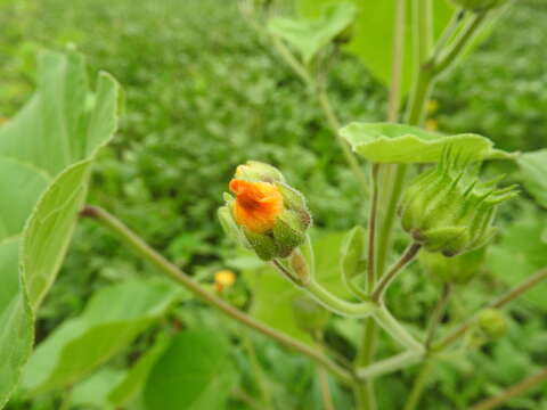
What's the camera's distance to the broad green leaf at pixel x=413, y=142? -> I'd estimate 130 mm.
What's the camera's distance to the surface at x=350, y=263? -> I'd estimate 155 mm.
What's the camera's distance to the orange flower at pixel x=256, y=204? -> I'd estimate 132 mm.
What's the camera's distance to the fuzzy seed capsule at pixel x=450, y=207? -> I'd estimate 138 mm.
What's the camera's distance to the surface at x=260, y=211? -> I'd estimate 134 mm.
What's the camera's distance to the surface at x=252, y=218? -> I'd estimate 134 mm.
